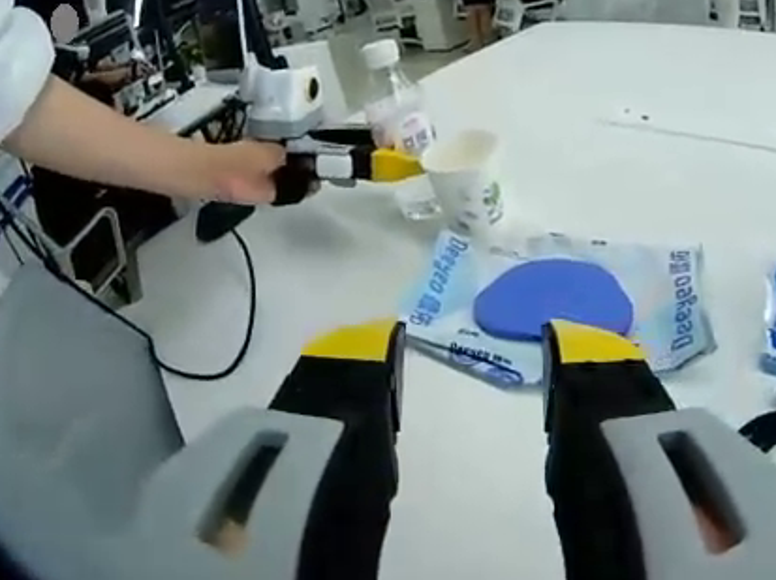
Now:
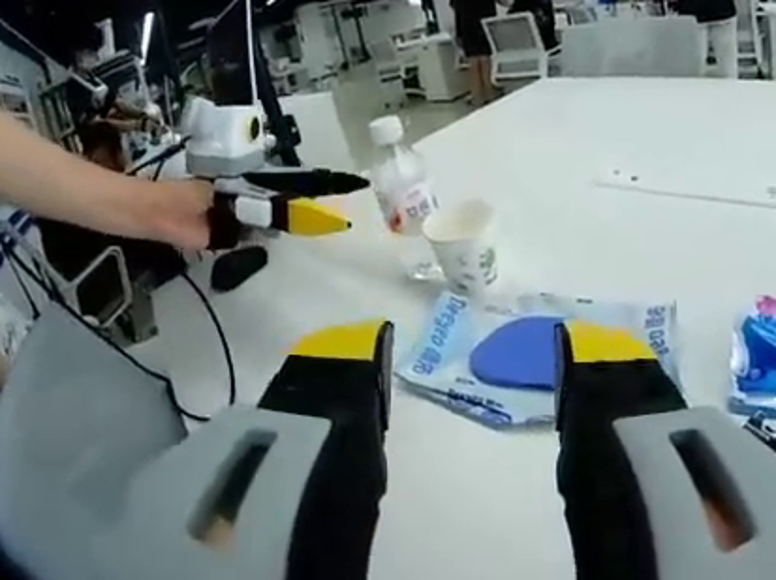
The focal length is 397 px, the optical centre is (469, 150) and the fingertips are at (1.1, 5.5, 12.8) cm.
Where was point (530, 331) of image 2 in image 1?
[540, 277]
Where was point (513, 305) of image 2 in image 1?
[521, 247]
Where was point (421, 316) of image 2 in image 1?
[419, 258]
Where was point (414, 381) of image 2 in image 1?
[411, 334]
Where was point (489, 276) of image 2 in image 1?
[494, 215]
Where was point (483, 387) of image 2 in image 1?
[489, 340]
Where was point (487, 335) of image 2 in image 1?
[492, 280]
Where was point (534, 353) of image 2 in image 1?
[545, 302]
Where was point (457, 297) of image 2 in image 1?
[458, 237]
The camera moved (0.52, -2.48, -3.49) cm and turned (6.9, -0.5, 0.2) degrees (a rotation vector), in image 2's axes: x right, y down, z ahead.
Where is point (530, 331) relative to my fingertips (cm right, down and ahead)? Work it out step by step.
Same point in image 1: (540, 277)
Lens distortion: too large to triangulate
Depth by eye ~ 30.4 cm
Right of the camera ~ 5.1 cm
Down from the camera ~ 15.1 cm
Offset = (right, down, depth) - fingertips = (5.1, 15.1, 30.4) - (1.1, 5.5, 12.8) = (4.0, 9.6, 17.6) cm
Would the fingertips close on that exact spot? no
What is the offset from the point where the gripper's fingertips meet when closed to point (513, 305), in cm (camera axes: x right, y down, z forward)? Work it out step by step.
Same point in image 1: (521, 247)
Lens distortion: too large to triangulate
Depth by eye ~ 34.1 cm
Right of the camera ~ 4.1 cm
Down from the camera ~ 14.1 cm
Offset = (right, down, depth) - fingertips = (4.1, 14.1, 34.1) - (1.1, 5.5, 12.8) = (3.0, 8.6, 21.3) cm
Would the fingertips close on that exact spot? no
